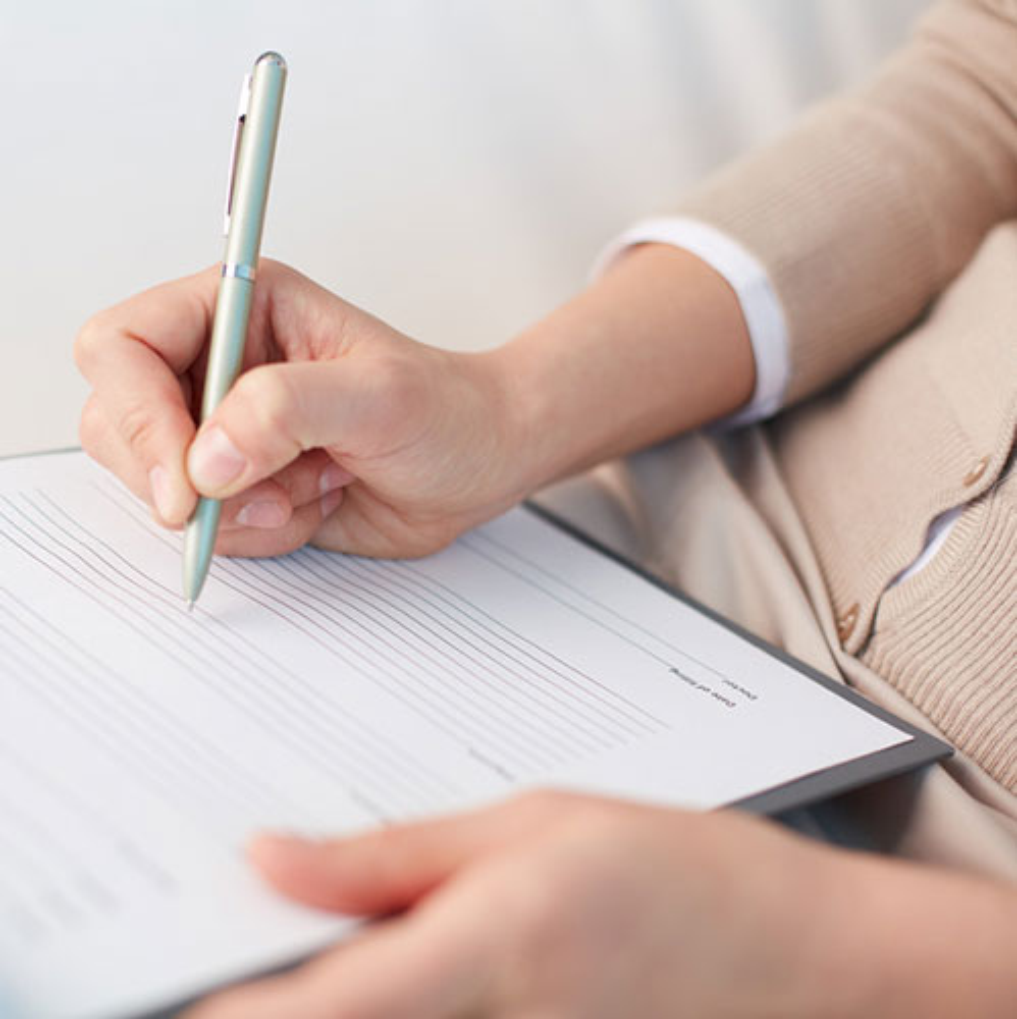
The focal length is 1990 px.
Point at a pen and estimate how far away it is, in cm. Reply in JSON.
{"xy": [237, 278], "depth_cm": 46.6}
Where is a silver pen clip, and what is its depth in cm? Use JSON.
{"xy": [235, 151], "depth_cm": 46.7}
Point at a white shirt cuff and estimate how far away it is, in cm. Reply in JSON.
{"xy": [744, 292], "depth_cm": 57.2}
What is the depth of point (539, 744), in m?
0.433
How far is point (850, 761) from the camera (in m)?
0.446
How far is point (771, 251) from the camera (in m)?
0.575
